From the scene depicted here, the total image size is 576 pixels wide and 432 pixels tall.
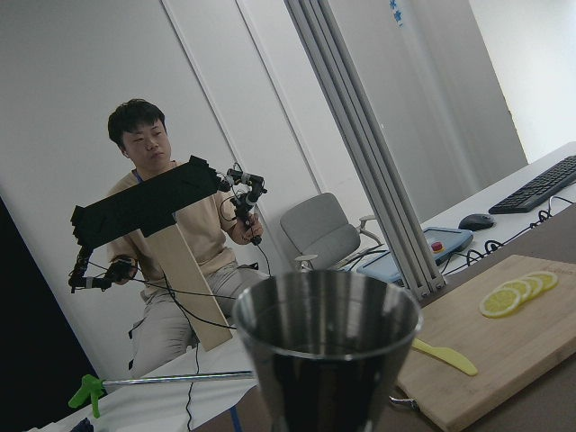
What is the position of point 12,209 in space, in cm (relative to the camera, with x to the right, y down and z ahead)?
(-149.8, -5.0, 226.1)

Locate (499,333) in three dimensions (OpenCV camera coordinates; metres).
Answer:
(0.272, 0.149, 0.540)

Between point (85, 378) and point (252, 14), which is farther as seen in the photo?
point (252, 14)

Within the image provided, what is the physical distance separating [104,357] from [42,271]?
0.594m

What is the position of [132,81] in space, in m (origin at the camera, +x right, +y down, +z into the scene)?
(-0.908, -0.800, 2.441)

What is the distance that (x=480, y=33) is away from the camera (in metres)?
2.308

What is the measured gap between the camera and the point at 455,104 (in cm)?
264.2

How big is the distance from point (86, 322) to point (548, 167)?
236.6 centimetres

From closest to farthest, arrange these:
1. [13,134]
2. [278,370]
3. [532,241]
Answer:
[278,370] → [532,241] → [13,134]

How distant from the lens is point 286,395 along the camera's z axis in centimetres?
18.0

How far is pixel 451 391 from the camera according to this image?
47.8 centimetres

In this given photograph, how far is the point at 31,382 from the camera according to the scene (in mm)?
2184

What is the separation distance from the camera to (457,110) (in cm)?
265.6

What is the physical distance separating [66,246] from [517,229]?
222.5cm

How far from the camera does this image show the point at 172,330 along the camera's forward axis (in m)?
1.513

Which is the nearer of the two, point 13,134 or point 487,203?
point 487,203

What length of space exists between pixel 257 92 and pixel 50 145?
48.74 inches

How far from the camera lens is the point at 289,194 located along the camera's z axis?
273.0cm

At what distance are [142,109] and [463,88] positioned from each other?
6.348 ft

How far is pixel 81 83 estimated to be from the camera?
236.3 centimetres

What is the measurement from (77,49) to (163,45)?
0.470 metres

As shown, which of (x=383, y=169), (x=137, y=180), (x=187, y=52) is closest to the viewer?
(x=383, y=169)

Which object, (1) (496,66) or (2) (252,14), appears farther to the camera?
(2) (252,14)
